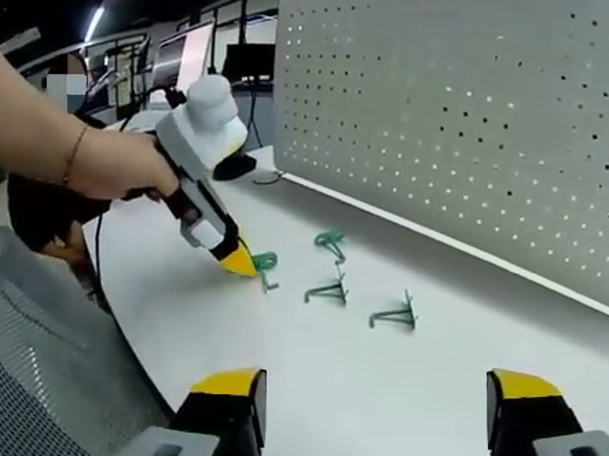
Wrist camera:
Input: Give me the depth of the pegboard located at x=506, y=106.
Output: ~241 mm
Input: Has pixel x=308, y=203 got more than 200 mm of space between it and the camera? Write 1 for yes and 0 for no.
Output: 1
Input: What distance separates pixel x=249, y=239 from the camera?
Output: ~390 mm
Input: Is pixel x=160, y=405 nearer the camera than pixel x=392, y=179, or is it the reverse?
Output: pixel x=160, y=405
Input: Tell me how far into the scene pixel x=333, y=245 sits, measured from the camera.
Output: ~367 mm
Input: Is pixel x=370, y=3 in front of pixel x=356, y=386, as seen from the camera? Write 1 for yes and 0 for no.
Output: 0
Input: Between pixel x=392, y=179 and the pegboard located at x=506, y=106, what's the distance?
Output: ~189 mm
